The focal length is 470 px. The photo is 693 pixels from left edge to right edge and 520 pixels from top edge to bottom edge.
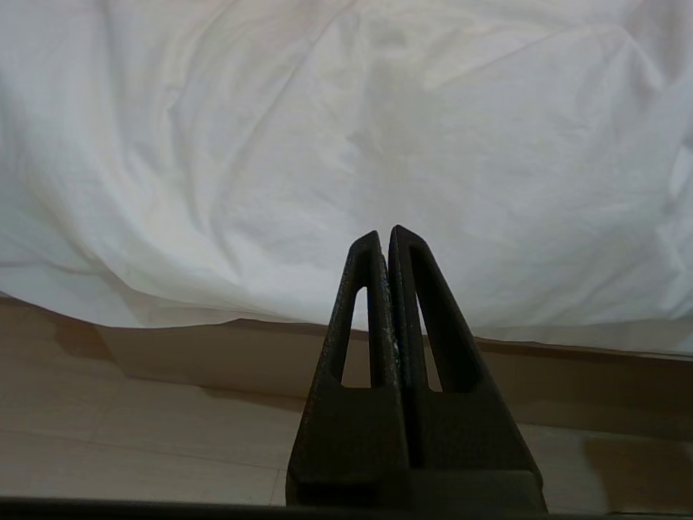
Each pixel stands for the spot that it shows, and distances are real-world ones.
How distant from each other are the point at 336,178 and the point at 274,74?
103 mm

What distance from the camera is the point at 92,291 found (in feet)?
1.98

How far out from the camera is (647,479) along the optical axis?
714 mm

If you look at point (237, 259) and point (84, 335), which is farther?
point (84, 335)

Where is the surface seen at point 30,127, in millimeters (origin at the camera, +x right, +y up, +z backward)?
(-245, 103, -365)

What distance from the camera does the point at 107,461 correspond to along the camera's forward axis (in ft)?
2.53

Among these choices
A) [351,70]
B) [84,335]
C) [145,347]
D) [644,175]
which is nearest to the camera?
[644,175]

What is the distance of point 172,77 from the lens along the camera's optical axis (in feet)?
1.29

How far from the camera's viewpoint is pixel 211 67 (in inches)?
15.61

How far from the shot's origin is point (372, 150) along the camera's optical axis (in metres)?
0.38

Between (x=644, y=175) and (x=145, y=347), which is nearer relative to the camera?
(x=644, y=175)

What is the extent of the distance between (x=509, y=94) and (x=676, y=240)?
0.551 ft

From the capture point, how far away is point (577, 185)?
342mm

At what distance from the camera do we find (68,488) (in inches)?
29.06

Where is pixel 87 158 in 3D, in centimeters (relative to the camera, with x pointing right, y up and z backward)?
(-19.8, 7.8, -36.0)

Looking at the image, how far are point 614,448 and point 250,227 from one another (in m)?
0.71

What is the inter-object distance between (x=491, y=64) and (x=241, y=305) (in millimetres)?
274
